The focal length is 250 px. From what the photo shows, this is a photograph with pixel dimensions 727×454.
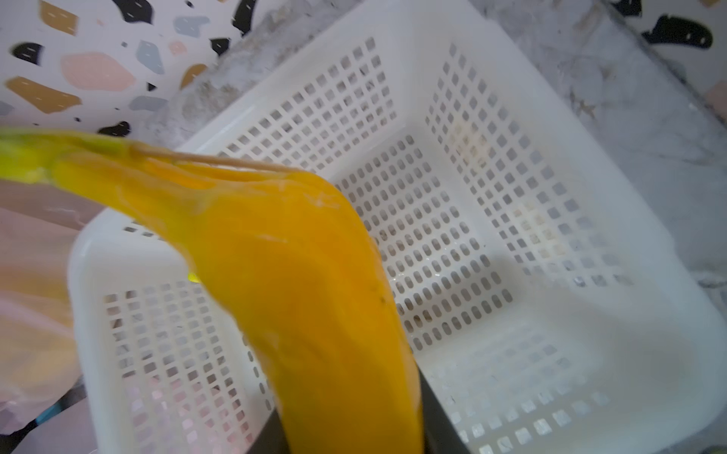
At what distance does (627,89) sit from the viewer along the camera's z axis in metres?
0.210

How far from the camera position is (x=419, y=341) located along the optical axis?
0.229 metres

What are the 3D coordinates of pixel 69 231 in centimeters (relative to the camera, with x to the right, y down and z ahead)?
(-30.3, 0.6, 26.7)

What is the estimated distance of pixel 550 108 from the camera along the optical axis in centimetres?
13.1

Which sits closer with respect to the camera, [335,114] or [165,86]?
[335,114]

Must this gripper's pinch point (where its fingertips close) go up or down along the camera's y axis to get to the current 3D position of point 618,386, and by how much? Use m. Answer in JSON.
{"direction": "down", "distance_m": 0.022}

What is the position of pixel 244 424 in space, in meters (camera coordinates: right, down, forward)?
(-0.106, 0.174, 0.238)

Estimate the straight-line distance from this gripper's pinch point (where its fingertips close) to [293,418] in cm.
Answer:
4.5

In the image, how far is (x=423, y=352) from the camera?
0.226 m

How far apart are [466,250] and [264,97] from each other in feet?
0.654

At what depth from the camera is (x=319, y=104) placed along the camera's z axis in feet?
0.643

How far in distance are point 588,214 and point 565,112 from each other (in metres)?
0.053

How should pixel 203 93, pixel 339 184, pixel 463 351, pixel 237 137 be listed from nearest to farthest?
1. pixel 237 137
2. pixel 463 351
3. pixel 339 184
4. pixel 203 93

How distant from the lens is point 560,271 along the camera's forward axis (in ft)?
0.568

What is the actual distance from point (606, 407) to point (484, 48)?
0.182m

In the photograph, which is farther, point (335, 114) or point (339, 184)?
point (339, 184)

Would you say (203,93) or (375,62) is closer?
(375,62)

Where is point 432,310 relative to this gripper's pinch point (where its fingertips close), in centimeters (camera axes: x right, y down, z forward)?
(6.6, 2.0, 13.2)

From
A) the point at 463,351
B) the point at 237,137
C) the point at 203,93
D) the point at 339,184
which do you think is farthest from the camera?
the point at 203,93

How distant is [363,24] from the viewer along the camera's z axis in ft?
0.552

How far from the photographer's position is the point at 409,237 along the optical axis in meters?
0.240

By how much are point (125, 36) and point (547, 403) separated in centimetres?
48.9

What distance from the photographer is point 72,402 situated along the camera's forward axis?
1.052ft

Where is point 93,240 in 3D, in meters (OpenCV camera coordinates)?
(-0.212, 0.011, 0.203)

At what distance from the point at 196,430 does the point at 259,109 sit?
23.9 cm

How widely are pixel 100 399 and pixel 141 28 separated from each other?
34.6 centimetres

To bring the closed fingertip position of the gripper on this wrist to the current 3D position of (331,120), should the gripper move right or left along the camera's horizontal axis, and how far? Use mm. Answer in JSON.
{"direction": "left", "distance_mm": 23}
